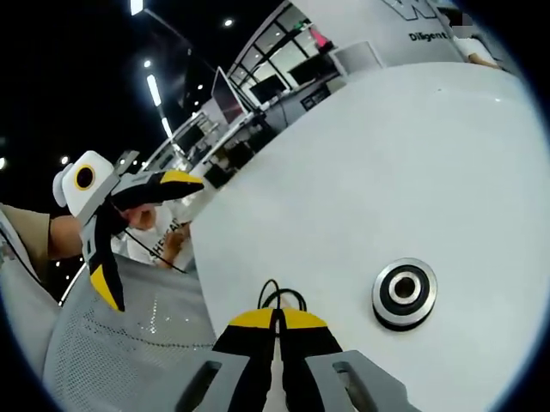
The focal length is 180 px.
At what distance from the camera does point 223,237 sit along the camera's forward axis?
298 millimetres

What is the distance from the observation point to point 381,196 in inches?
6.19

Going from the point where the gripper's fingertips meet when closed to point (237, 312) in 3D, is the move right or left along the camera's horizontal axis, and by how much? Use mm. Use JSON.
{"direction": "left", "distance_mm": 45}

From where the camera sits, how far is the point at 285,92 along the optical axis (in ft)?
7.232

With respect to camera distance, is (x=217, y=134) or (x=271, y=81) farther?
(x=217, y=134)

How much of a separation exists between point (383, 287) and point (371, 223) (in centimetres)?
7.1

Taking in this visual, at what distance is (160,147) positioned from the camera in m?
3.590

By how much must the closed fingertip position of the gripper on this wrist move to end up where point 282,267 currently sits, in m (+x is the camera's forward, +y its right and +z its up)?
(0.051, 0.001, 0.012)

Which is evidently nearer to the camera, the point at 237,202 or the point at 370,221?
the point at 370,221

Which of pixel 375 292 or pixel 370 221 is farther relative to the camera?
pixel 370 221

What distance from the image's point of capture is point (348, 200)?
18.2cm

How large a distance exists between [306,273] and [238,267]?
99 millimetres

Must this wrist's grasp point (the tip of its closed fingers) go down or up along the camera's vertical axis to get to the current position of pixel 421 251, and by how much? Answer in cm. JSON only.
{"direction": "up", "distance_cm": 3.7}

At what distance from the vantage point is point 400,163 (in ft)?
0.543

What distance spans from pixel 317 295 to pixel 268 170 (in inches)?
11.99

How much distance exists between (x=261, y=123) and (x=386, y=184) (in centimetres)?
69.5

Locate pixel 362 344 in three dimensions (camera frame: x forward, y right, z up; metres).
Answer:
(0.086, 0.054, -0.081)

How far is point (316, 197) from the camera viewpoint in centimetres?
21.9

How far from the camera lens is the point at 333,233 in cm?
16.6

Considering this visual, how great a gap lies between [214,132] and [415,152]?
414.7 centimetres

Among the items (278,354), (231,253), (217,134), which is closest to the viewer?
(278,354)

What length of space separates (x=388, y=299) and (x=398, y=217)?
79mm

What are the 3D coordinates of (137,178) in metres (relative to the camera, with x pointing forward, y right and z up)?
(0.163, -0.164, 0.045)

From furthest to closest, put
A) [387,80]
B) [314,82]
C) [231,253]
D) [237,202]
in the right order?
[314,82], [387,80], [237,202], [231,253]

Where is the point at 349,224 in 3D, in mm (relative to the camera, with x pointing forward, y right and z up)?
(161, 67, -6)

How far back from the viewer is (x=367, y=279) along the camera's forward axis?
0.381 feet

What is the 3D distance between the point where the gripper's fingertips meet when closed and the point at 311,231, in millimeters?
83
